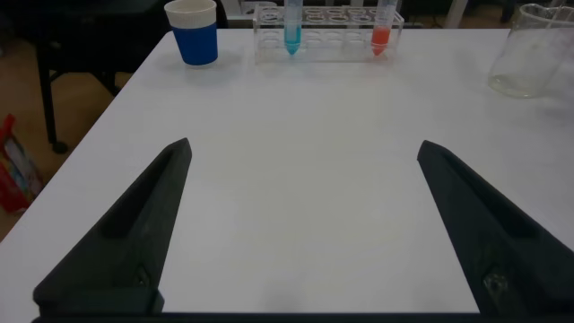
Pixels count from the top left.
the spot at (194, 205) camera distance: 27.8 centimeters
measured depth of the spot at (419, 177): 30.5 centimeters
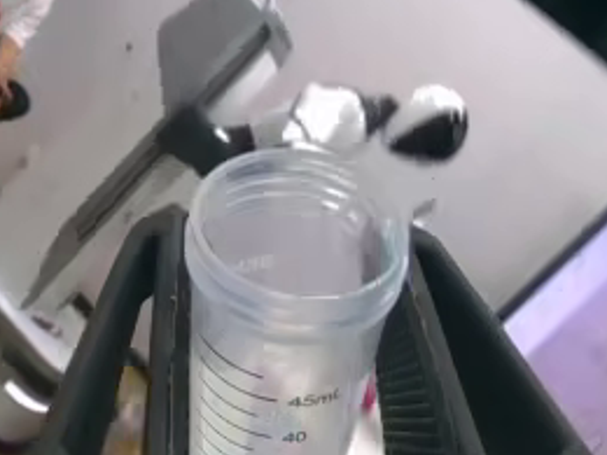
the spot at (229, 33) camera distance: 193.5 centimeters
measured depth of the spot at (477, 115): 320.2 centimeters
